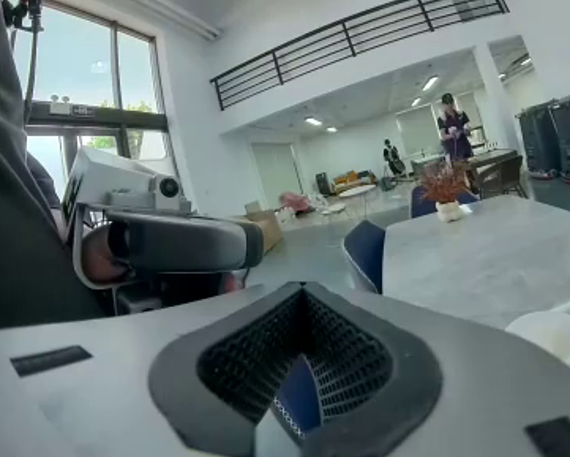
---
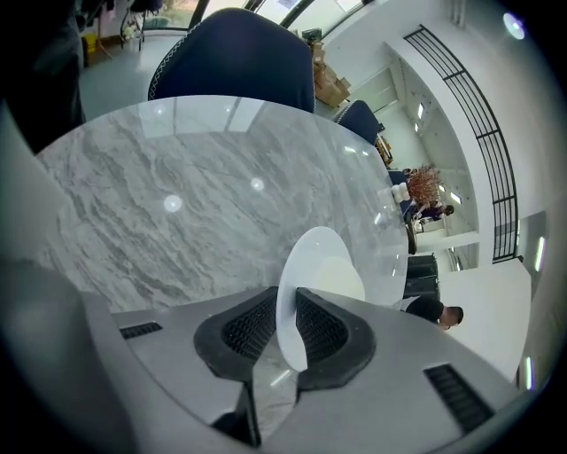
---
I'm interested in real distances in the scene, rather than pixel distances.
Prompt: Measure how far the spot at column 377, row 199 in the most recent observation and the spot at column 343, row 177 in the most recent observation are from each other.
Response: roughly 0.7 ft

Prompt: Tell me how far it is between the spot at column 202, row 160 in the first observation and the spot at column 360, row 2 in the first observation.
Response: I get 13.9 ft.

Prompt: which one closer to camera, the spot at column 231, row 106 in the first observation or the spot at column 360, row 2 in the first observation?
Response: The closer one is the spot at column 360, row 2 in the first observation.

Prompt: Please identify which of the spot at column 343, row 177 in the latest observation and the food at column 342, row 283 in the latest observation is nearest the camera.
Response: The food at column 342, row 283 in the latest observation is closer to the camera.

